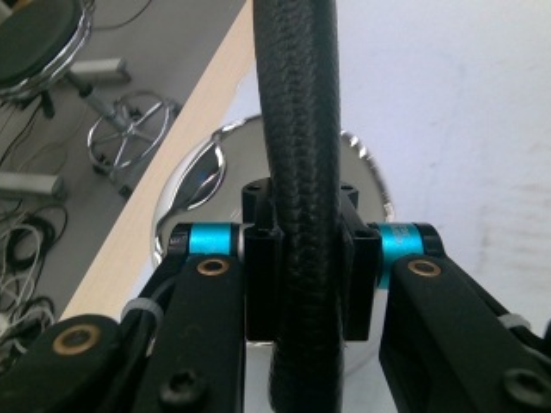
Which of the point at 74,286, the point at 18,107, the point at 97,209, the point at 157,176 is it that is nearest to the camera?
the point at 157,176

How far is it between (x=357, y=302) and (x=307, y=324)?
0.50 inches

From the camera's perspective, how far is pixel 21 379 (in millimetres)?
50

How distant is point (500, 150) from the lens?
0.878 feet

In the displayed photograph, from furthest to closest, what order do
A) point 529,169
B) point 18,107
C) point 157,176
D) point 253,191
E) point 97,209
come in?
point 18,107 → point 97,209 → point 157,176 → point 529,169 → point 253,191

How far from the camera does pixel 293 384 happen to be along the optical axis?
0.090 meters

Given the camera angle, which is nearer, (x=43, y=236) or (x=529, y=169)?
(x=529, y=169)

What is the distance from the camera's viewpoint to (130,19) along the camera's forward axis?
5.625 feet

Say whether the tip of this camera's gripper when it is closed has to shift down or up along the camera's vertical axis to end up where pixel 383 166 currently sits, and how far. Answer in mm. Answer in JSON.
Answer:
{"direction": "up", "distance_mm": 39}

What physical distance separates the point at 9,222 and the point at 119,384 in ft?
5.280

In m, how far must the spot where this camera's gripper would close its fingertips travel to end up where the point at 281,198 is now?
0.026

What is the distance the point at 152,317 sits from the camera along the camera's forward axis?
2.67 inches

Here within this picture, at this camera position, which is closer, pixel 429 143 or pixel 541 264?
pixel 541 264

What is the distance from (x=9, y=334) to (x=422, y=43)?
130.5 cm

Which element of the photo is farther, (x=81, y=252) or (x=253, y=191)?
(x=81, y=252)

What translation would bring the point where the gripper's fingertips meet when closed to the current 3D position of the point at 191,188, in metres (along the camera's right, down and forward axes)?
(-0.048, -0.017, 0.073)

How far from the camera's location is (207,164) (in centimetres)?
19.0

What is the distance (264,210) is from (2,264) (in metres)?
1.488

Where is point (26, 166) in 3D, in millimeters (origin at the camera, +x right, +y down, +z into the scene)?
(-1009, -164, 1473)

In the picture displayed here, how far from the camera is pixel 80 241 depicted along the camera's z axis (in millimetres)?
1195

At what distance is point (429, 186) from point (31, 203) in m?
1.488

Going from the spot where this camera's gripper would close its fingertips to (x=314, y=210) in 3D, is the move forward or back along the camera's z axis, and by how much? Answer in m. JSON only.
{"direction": "back", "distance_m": 0.027}

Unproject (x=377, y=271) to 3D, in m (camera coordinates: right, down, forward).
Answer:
(0.023, 0.015, 0.086)

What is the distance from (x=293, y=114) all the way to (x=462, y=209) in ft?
0.691

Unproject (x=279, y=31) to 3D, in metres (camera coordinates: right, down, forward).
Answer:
(0.001, -0.041, 0.087)

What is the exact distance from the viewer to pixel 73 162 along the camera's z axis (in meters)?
1.385

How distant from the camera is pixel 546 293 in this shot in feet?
0.724
